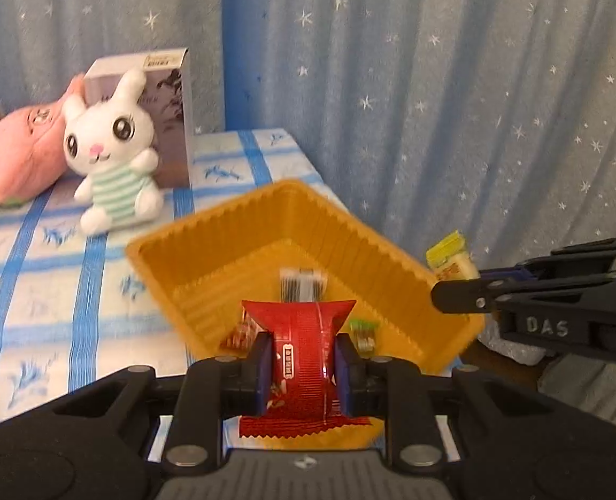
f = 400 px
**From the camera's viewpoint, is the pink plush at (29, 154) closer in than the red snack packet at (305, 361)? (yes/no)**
no

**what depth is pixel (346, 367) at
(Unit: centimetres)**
10.9 centimetres

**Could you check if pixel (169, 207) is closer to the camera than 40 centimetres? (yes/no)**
no

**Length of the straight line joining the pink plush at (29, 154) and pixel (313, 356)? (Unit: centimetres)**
52.9 centimetres

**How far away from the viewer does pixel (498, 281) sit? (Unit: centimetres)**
18.8 centimetres

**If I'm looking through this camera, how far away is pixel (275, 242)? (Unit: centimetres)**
46.8 centimetres

